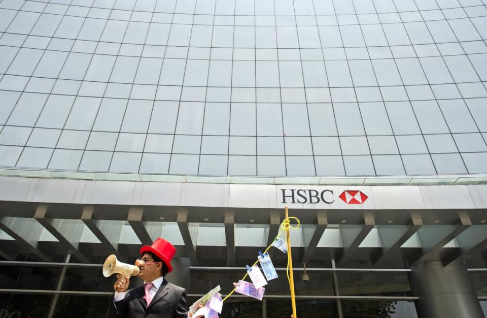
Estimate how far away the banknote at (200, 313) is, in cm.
428.1
